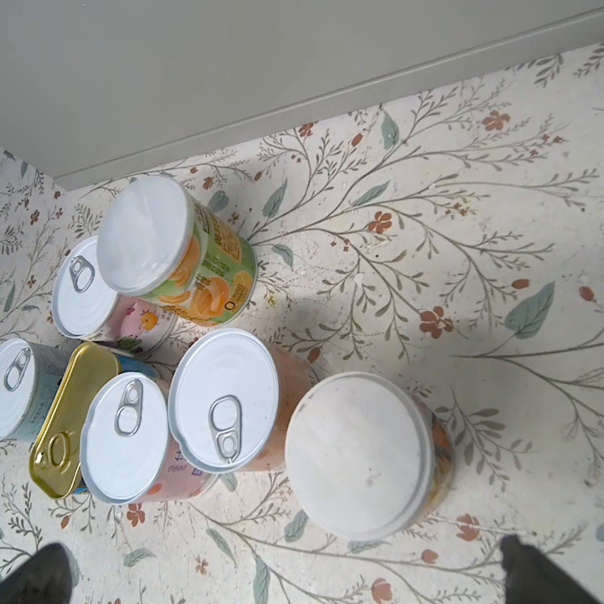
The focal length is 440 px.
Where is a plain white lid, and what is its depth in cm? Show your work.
Location: (149, 223)
Edges: (116, 290), (172, 179)
Span in pixels = sqrt((172 - 116)**2 + (290 - 179)**2) = 124 px
Actual span ~ 7.3 cm
Distance from the camera = focal length * actual span / span in pixels = 440 * 7.3 / 124 = 25.9 cm
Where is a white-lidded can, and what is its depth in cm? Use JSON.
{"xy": [21, 373], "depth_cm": 34.0}
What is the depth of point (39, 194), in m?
0.513
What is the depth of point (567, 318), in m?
0.230
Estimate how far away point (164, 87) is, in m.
0.328
